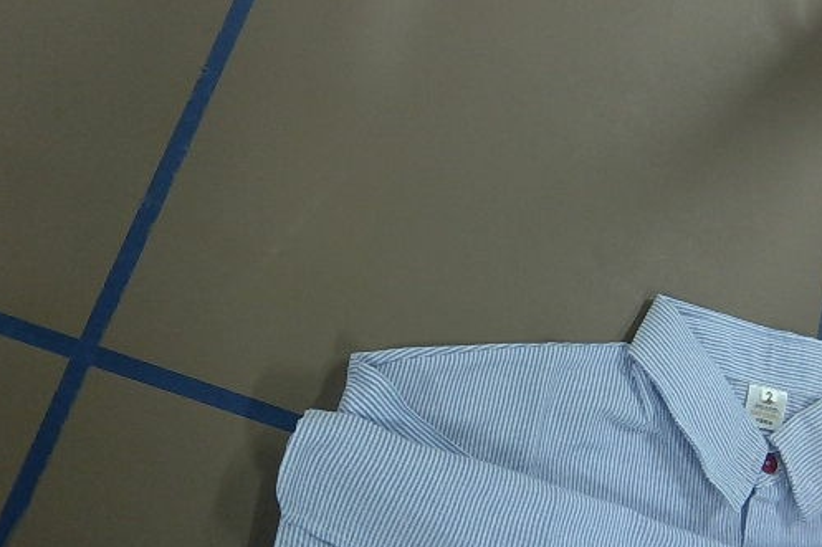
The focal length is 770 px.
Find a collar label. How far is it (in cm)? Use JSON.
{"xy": [768, 404], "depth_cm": 45.5}
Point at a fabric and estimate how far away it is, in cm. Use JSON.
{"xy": [510, 513], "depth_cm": 39.6}
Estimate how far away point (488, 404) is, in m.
0.42
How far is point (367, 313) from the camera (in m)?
0.41
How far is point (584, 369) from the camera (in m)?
0.43
